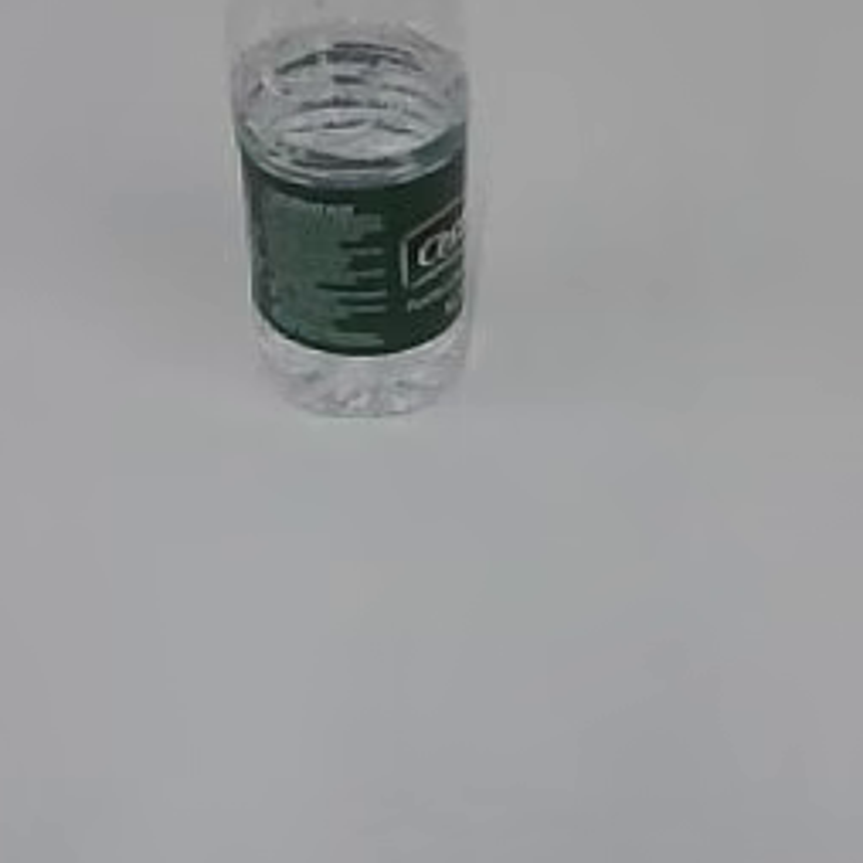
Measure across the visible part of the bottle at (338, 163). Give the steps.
Real size ≈ 5.5 cm
Endpoints: (242, 163), (463, 163)
Apparent size = 463 - 242 = 221 px
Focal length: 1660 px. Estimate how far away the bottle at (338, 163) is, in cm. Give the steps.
Distance from the camera = focal length * real size / apparent size = 1660 * 5.5 / 221 = 41.3 cm
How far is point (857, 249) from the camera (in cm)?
53.3
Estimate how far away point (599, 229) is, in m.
0.53
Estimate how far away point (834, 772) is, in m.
0.41
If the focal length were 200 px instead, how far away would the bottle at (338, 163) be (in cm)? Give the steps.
Distance from the camera = focal length * real size / apparent size = 200 * 5.5 / 221 = 5.0 cm
